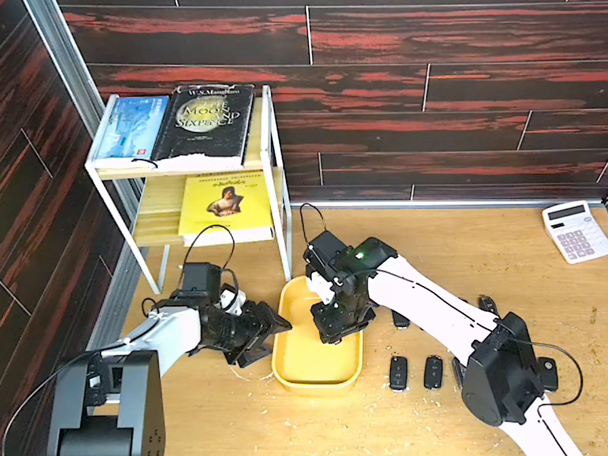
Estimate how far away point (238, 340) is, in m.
0.83
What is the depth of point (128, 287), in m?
1.11
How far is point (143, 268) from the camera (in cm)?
100.3
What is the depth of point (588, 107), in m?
1.05
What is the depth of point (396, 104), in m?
1.03
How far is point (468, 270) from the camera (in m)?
1.12
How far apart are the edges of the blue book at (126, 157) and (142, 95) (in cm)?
15.4
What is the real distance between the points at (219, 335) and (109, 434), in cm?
32.2
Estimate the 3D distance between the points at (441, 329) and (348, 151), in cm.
61.3
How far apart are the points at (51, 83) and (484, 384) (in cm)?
91.5
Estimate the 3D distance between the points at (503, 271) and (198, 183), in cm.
68.1
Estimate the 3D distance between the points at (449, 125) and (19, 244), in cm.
84.5
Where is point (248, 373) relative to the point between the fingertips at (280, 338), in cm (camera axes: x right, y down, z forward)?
-6.3, 7.1, 1.9
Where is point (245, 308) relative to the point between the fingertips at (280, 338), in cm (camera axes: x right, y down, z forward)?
-5.0, -6.3, -7.0
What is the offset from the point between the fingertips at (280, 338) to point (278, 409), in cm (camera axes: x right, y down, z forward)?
0.1, 12.8, -2.0
